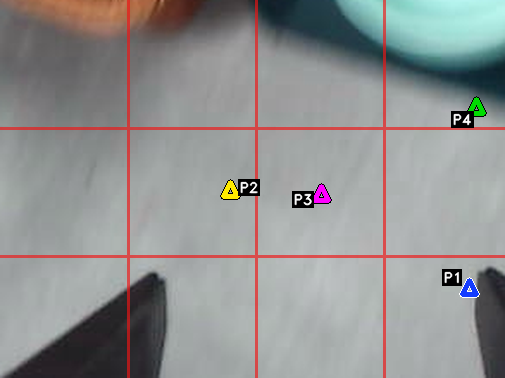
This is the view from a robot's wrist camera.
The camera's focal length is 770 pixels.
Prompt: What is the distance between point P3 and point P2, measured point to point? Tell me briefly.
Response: approx 2 inches

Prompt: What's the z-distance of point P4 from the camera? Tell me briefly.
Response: About 14 inches from the camera.

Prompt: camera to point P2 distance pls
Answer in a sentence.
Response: It's roughly 16 inches from the lens.

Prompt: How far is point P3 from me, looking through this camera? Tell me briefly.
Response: Roughly 15 inches from the viewpoint.

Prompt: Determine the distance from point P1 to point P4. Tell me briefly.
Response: Around 3 inches.

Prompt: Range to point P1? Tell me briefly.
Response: Depth: 13 inches.

